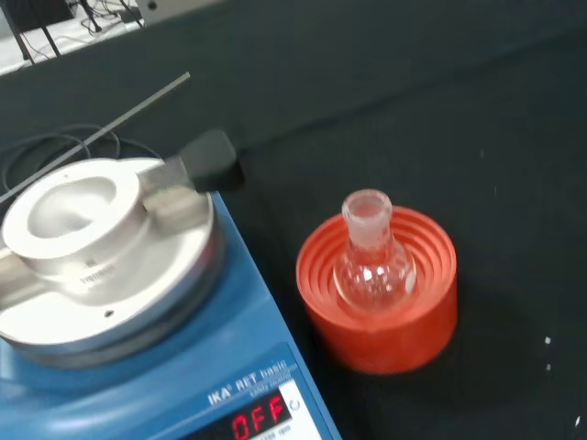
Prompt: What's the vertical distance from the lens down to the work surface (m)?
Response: 0.303 metres.

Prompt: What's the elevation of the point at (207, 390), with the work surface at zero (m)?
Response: 0.054 metres.

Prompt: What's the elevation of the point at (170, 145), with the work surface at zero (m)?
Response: 0.000 metres.

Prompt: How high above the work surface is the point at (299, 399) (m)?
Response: 0.049 metres.

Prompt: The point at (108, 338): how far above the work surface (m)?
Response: 0.081 metres.

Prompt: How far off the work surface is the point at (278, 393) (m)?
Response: 0.050 metres.

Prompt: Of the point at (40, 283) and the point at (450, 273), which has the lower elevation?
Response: The point at (450, 273).

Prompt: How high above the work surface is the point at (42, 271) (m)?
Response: 0.102 metres.

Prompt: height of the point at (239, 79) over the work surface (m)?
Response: 0.000 metres.

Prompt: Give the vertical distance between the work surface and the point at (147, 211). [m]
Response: 0.102 metres.

